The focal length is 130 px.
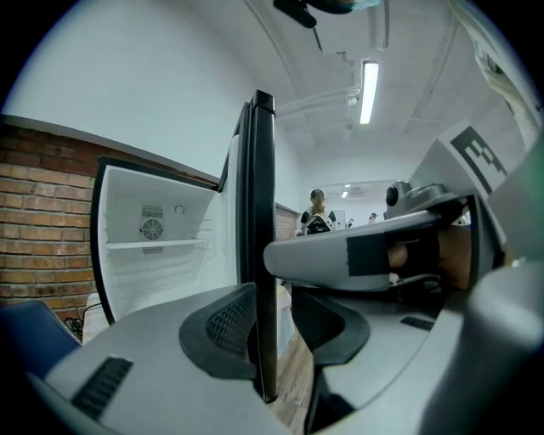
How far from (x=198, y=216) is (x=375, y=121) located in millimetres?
3429

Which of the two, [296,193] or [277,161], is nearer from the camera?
[277,161]

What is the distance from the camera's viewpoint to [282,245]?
2.99 inches

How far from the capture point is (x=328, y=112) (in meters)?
1.733

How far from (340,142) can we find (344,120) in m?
0.851

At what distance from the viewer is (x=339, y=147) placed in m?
2.647

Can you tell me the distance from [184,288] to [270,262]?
0.696 m

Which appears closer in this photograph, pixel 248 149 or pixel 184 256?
pixel 248 149

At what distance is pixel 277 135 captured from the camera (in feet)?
6.272

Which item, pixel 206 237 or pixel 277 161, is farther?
pixel 277 161

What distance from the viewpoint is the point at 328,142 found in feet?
8.718

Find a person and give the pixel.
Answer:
(317, 213)

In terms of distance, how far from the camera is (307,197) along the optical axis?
124.32 inches

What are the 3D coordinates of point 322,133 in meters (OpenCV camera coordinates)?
(1.042, -1.855, 2.376)

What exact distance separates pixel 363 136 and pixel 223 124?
10.305ft

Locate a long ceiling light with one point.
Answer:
[368,92]

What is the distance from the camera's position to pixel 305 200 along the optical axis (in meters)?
3.162

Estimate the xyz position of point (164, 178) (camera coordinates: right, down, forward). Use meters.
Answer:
(-0.316, -0.118, 0.296)

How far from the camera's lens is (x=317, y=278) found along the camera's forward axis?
2.47 inches
